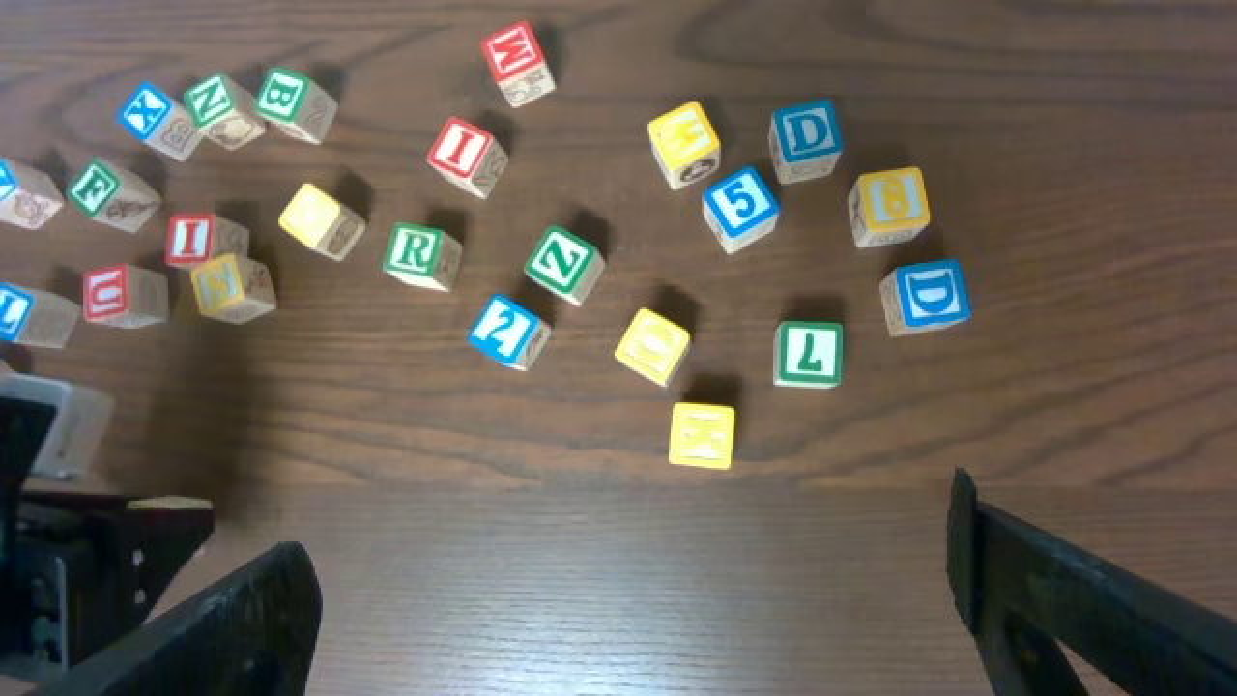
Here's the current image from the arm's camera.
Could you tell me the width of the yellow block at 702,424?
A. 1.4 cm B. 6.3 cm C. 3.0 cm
C
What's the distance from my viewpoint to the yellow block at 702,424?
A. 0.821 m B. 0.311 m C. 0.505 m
B
